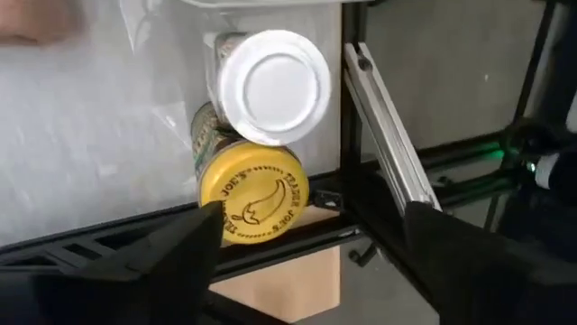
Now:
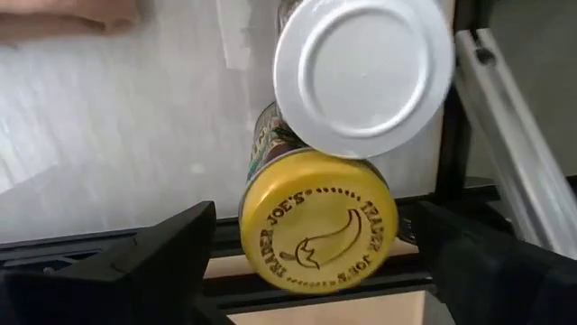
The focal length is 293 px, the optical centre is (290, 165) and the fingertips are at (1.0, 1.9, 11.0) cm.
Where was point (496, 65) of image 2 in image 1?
[372, 70]
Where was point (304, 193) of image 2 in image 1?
[246, 171]
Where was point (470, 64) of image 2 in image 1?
[355, 70]
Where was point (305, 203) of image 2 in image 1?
[247, 178]
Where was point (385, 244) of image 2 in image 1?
[302, 201]
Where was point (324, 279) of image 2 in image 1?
[263, 231]
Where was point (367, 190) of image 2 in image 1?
[287, 165]
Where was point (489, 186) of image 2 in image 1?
[375, 159]
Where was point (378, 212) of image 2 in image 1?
[295, 180]
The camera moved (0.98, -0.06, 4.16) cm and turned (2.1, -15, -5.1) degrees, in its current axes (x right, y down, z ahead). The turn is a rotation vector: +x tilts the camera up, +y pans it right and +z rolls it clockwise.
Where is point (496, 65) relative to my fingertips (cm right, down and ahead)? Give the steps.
Same point in image 1: (372, 70)
Lens distortion: small, but the parallax is too slight for a reliable depth
Depth by eye: about 16.2 cm
Right of the camera = (x - centre x) * depth / focal length = (496 - 290) * 16.2 / 293 = 11.4 cm
Down from the camera = (y - centre y) * depth / focal length = (65 - 165) * 16.2 / 293 = -5.5 cm
From the fingertips = (right, down, depth) - fingertips = (11.4, -5.5, 16.2) - (1.0, 1.9, 11.0) = (10.4, -7.4, 5.2) cm
If I closed now, would that point be between the fingertips? no
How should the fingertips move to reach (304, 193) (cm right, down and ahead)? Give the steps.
Same point in image 1: (246, 171)
Lens distortion: small
With the camera's turn undone = (246, 171) rotated by (-2.1, 15, 5.1) degrees = (322, 181)
Disparity in x = 322 - 304 = 18 px
Pixels from centre = 322 - 290 = 32 px
Depth = (focal length * move right - pixels from centre * move ahead) / disparity = (293 * 0.98 - 32 * 4.16) / 18 = (287.14 - 133.12) / 18 = 154.02 / 18 = 8.6 cm
Right of the camera = (x - centre x) * depth / focal length = (304 - 290) * 8.6 / 293 = 0.4 cm
Down from the camera = (y - centre y) * depth / focal length = (193 - 165) * 8.6 / 293 = 0.8 cm
From the fingertips = (right, down, depth) - fingertips = (0.4, 0.8, 8.6) - (1.0, 1.9, 11.0) = (-0.6, -1.1, -2.4) cm
If I closed now, would that point be between the fingertips? no
